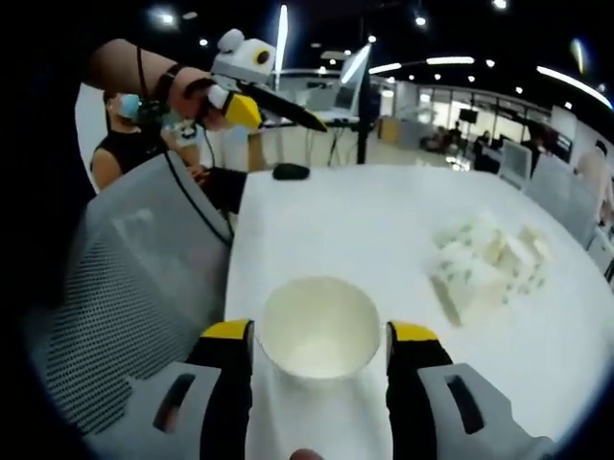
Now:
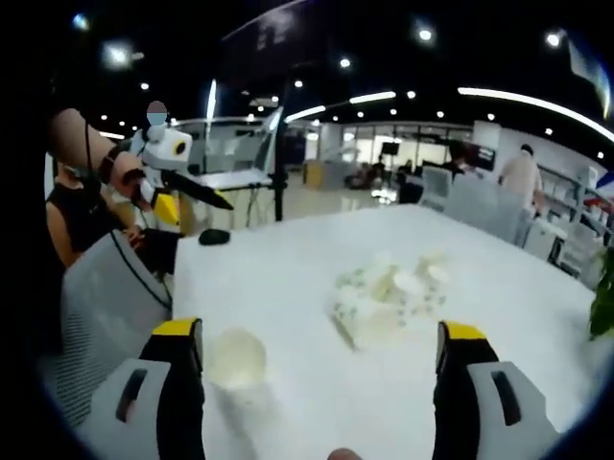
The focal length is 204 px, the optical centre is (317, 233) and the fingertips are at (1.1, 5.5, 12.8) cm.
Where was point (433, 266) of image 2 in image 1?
[537, 241]
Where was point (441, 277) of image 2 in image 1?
[547, 254]
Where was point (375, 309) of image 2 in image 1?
[492, 275]
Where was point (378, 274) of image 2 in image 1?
[487, 236]
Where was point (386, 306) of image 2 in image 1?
[499, 273]
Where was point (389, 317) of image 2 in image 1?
[499, 289]
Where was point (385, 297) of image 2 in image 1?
[498, 263]
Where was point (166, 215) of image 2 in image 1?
[243, 113]
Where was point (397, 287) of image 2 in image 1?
[513, 253]
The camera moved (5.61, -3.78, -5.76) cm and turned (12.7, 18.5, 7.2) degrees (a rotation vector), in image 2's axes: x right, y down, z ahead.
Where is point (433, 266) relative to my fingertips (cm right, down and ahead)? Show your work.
In image 1: (537, 241)
Lens distortion: too large to triangulate
Depth by eye: about 30.7 cm
Right of the camera: about 19.8 cm
Down from the camera: about 5.8 cm
Offset = (right, down, depth) - fingertips = (19.8, 5.8, 30.7) - (1.1, 5.5, 12.8) = (18.7, 0.3, 17.9) cm
Between the fingers? no
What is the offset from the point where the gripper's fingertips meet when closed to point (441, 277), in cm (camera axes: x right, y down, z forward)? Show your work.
In image 1: (547, 254)
Lens distortion: too large to triangulate
Depth by eye: about 28.1 cm
Right of the camera: about 20.1 cm
Down from the camera: about 7.1 cm
Offset = (right, down, depth) - fingertips = (20.1, 7.1, 28.1) - (1.1, 5.5, 12.8) = (19.0, 1.6, 15.3) cm
Between the fingers? no
